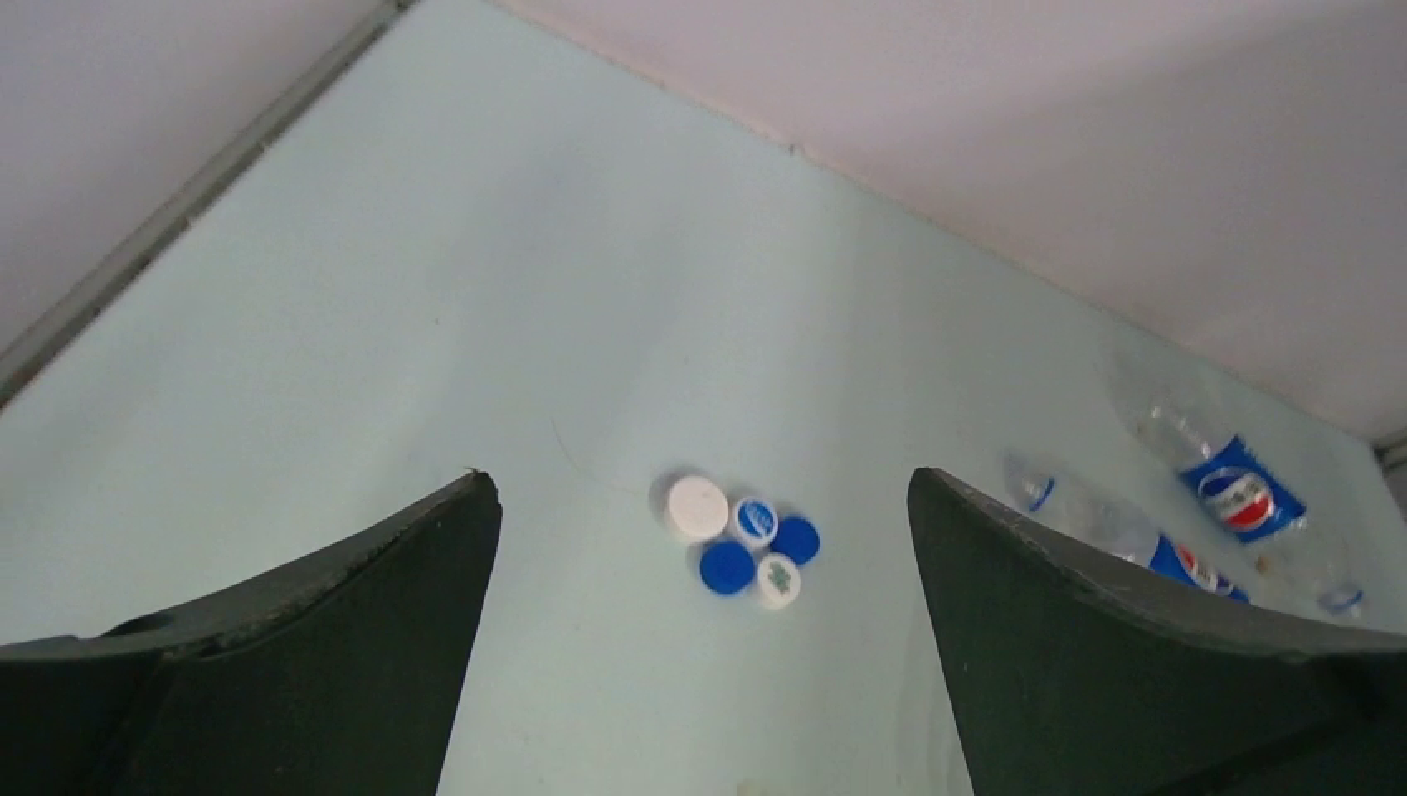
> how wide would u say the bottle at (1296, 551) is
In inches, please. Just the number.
2.2
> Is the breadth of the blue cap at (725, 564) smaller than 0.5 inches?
no
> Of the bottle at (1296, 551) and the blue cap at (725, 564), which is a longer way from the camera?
bottle
